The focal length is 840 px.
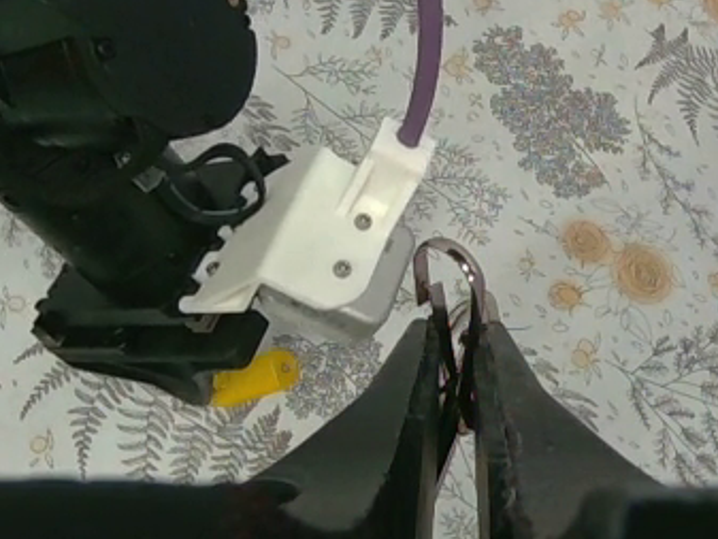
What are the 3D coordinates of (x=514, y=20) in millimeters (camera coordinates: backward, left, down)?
(-552, -106, -170)

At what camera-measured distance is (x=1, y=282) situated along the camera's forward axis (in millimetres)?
453

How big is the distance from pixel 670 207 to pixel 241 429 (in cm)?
29.7

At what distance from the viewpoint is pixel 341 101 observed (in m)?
0.51

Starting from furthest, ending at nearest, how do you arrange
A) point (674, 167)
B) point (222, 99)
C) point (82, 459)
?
point (674, 167) > point (82, 459) > point (222, 99)

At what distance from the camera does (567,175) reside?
1.697 feet

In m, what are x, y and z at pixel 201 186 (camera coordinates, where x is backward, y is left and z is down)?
(-0.330, 0.060, -0.032)

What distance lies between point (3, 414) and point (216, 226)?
186 mm

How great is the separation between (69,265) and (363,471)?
29.9 cm

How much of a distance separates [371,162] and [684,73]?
0.38 metres

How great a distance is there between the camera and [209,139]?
0.49 metres

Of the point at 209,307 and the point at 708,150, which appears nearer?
the point at 209,307

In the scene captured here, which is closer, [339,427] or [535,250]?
[339,427]

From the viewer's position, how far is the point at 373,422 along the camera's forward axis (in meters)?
0.10

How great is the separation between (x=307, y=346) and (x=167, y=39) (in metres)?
0.26

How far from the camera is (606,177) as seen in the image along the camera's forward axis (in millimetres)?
521

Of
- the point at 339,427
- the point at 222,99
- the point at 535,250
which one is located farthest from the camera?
the point at 535,250

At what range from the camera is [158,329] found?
33.5 cm

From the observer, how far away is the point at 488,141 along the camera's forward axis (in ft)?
1.70

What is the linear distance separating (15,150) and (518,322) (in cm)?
29.6

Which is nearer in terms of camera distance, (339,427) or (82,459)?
(339,427)

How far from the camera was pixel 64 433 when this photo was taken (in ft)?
1.42

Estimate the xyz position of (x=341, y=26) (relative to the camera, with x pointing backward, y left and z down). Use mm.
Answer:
(-532, 10, -156)
